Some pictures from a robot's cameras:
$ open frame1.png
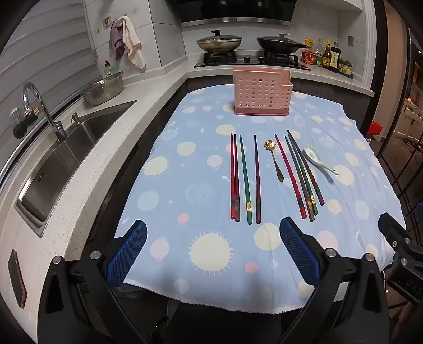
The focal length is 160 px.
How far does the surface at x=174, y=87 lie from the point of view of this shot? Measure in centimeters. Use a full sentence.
The range from the camera to the surface at x=174, y=87 is 64.4 cm.
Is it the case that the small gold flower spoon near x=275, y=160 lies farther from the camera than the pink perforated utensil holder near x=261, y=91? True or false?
false
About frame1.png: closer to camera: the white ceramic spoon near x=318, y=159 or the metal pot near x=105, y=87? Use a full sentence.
Of the white ceramic spoon near x=318, y=159 and the metal pot near x=105, y=87, the lower depth value goes to the white ceramic spoon.
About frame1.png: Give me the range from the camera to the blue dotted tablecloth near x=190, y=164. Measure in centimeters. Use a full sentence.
In camera coordinates, the blue dotted tablecloth near x=190, y=164 has a depth of 35.6 cm.
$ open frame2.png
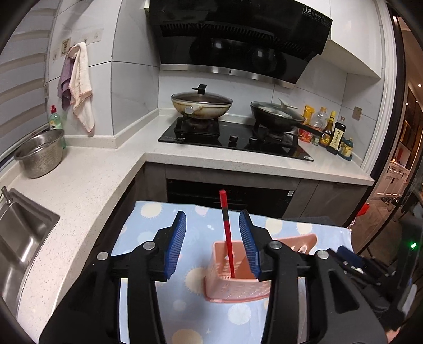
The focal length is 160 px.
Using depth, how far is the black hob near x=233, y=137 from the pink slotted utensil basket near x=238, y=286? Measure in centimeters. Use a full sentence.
From the black hob near x=233, y=137 to the pink slotted utensil basket near x=238, y=286 it is 61.9 cm.
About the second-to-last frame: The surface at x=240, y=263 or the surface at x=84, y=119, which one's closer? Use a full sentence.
Of the surface at x=84, y=119 and the surface at x=240, y=263, the shallower in depth is the surface at x=240, y=263.
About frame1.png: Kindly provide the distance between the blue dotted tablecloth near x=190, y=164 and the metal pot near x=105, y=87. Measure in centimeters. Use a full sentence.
The distance separating the blue dotted tablecloth near x=190, y=164 and the metal pot near x=105, y=87 is roughly 69.4 cm.
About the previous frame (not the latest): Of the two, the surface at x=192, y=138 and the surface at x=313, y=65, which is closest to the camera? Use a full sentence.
Weighing the surface at x=192, y=138 against the surface at x=313, y=65 for camera distance, the nearer is the surface at x=192, y=138.
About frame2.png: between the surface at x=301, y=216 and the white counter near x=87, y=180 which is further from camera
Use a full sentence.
From the camera's viewpoint, the farther of the surface at x=301, y=216 and the white counter near x=87, y=180 is the surface at x=301, y=216.
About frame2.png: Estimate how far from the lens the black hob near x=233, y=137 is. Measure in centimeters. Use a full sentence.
The distance from the camera to the black hob near x=233, y=137 is 71.6 cm.
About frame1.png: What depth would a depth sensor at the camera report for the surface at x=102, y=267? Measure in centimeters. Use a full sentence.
The surface at x=102, y=267 appears at a camera distance of 5.6 cm.
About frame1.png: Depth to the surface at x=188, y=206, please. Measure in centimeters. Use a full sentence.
Along the camera's viewing axis, the surface at x=188, y=206 is 28.5 cm out.
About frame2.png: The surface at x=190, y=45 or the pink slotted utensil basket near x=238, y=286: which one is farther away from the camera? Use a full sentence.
Between the surface at x=190, y=45 and the pink slotted utensil basket near x=238, y=286, the one lying at greater depth is the surface at x=190, y=45.
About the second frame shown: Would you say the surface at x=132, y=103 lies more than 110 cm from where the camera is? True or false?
false
